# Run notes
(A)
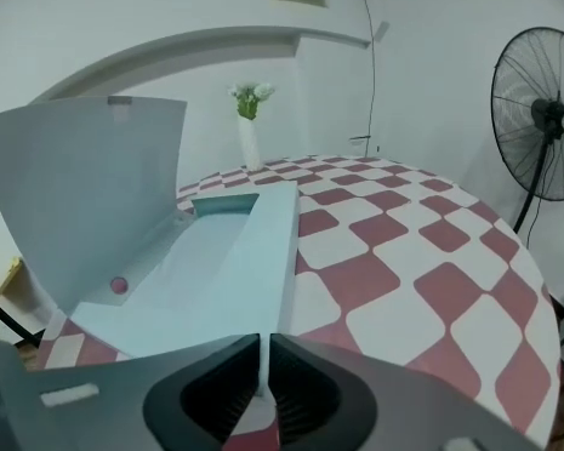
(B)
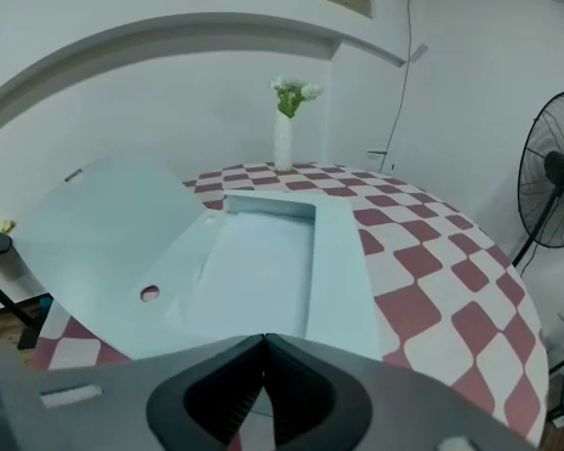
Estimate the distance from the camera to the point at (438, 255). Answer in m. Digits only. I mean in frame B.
0.28
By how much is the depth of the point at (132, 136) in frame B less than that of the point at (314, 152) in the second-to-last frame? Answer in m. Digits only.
0.56
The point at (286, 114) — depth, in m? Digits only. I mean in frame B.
0.54
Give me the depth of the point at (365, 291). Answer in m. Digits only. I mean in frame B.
0.15
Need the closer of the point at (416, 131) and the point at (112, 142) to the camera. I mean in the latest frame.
point at (112, 142)
